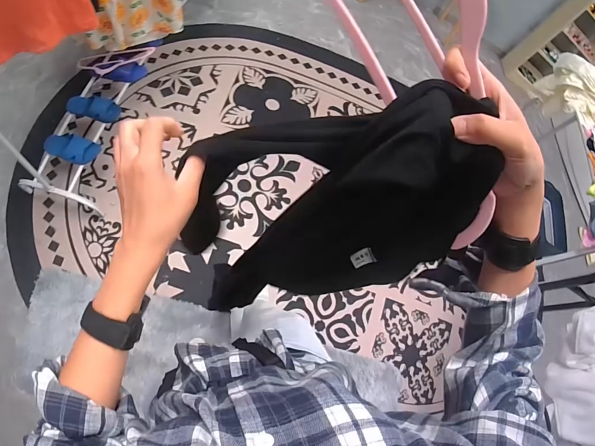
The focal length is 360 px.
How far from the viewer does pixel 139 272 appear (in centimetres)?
27.4

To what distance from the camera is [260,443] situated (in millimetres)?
182

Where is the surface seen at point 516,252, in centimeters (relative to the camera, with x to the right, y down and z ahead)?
(18.7, 1.4, 25.8)

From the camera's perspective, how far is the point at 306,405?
216mm

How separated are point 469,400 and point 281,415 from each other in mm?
166

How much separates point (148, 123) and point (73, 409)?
25.3cm

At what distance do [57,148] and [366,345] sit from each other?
56.25 inches

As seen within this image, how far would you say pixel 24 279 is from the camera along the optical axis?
3.416ft

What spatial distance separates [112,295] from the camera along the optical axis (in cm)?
26.7

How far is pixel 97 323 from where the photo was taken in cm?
26.5

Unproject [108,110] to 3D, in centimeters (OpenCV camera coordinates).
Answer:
(-68.1, -46.0, 116.8)

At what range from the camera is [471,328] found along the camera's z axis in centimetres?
31.6

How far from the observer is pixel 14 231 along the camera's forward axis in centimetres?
110.4

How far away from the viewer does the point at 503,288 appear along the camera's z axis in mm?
285

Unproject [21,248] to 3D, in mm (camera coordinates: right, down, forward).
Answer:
(-1063, 56, 1080)
